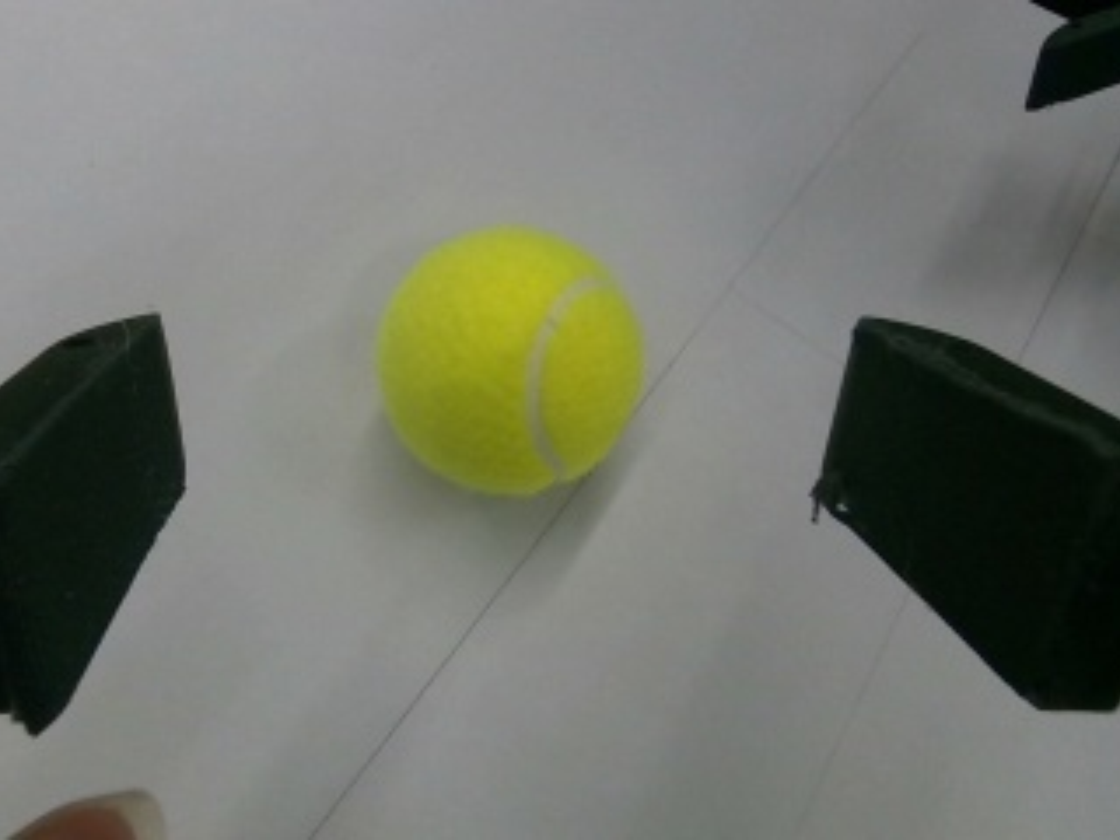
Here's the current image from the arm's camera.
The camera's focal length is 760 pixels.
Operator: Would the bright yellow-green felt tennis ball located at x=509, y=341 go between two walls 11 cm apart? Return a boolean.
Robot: true
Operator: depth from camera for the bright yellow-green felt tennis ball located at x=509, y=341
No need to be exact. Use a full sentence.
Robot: In camera coordinates, the bright yellow-green felt tennis ball located at x=509, y=341 has a depth of 16 cm.
